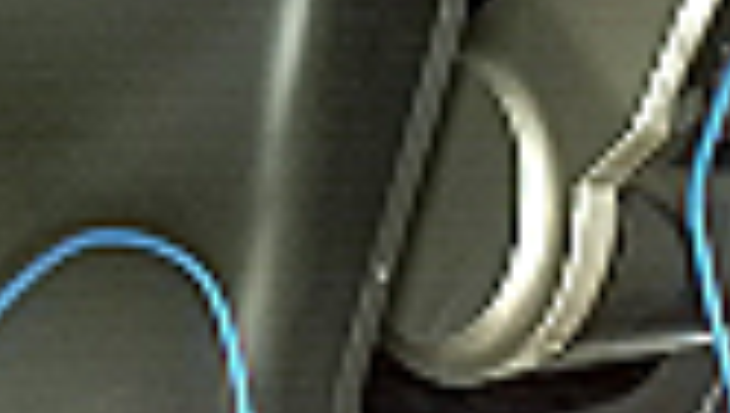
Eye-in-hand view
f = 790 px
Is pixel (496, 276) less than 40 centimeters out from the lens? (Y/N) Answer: Y
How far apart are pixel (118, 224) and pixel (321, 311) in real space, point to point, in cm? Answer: 7.6 centimeters
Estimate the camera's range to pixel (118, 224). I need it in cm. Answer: 24.7 centimeters
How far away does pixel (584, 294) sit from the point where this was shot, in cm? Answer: 23.8 centimeters
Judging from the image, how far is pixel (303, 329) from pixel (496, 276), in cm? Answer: 7.7 centimeters
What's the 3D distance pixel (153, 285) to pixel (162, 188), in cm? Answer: 3.1 centimeters
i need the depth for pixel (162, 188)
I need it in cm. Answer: 25.3 centimeters
